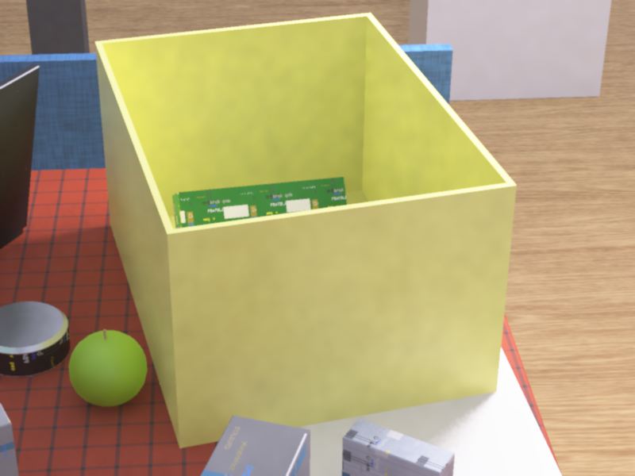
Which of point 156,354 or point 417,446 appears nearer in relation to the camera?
point 417,446

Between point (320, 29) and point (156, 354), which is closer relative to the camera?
point (156, 354)

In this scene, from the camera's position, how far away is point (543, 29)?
11.512ft

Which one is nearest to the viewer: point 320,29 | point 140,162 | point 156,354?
point 140,162

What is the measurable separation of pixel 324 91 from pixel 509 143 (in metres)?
1.95

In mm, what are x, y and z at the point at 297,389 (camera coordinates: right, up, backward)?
(-18, -134, -1200)

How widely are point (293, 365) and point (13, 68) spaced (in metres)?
0.66

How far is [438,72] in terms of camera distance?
5.568ft

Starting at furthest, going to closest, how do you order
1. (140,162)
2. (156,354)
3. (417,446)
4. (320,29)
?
(320,29) → (156,354) → (140,162) → (417,446)

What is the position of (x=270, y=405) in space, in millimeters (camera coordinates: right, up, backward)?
(-42, -148, -1201)

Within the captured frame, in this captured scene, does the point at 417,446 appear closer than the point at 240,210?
Yes

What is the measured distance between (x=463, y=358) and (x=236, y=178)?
41.2 centimetres

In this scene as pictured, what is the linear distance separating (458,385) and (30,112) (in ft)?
1.72

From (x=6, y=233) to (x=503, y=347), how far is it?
21.62 inches

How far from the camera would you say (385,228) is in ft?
3.74

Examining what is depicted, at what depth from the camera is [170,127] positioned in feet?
4.85

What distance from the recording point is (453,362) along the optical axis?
4.052 ft

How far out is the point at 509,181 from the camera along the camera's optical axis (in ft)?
3.81

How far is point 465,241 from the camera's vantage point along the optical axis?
1.17 m

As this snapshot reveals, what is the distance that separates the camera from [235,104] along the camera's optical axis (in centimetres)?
148.5

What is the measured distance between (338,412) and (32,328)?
1.001 ft

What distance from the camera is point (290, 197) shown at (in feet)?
4.33

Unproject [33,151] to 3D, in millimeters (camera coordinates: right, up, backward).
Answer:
(-356, 109, -1708)
